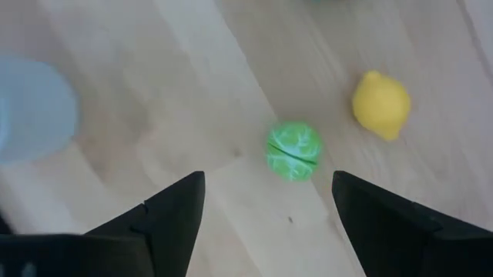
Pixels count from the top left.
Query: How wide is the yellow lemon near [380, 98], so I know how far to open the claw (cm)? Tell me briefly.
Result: The yellow lemon near [380, 98] has a width of 4.7 centimetres.
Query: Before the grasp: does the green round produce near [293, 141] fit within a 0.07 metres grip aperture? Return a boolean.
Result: True
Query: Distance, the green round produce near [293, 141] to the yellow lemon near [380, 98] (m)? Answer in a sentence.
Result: The 3D distance between the green round produce near [293, 141] and the yellow lemon near [380, 98] comes to 0.077 metres.
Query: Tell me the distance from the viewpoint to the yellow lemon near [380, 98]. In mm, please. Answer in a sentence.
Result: The distance between the lens and the yellow lemon near [380, 98] is 197 millimetres.
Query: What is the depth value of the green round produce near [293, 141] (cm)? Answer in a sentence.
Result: The depth of the green round produce near [293, 141] is 20.4 centimetres.
